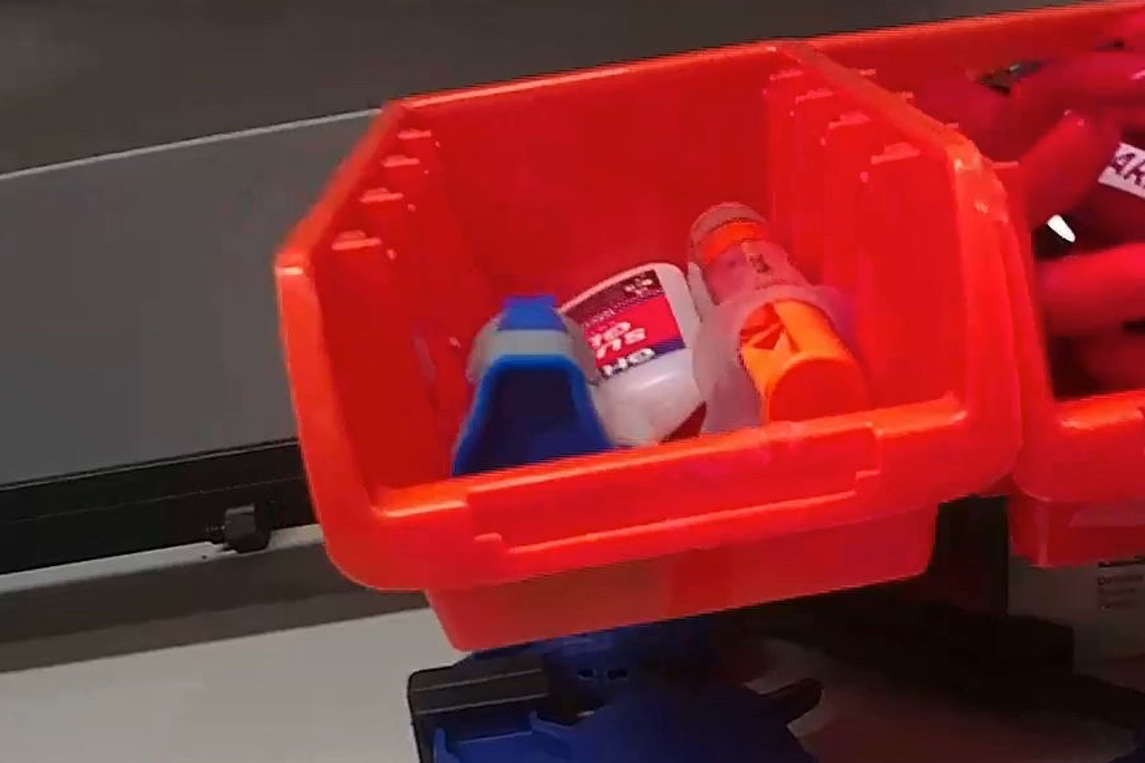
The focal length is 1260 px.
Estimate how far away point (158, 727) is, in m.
0.359
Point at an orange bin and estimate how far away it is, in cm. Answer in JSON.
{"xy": [362, 281], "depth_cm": 19.1}
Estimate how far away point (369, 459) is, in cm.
18.1
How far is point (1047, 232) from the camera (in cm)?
21.4
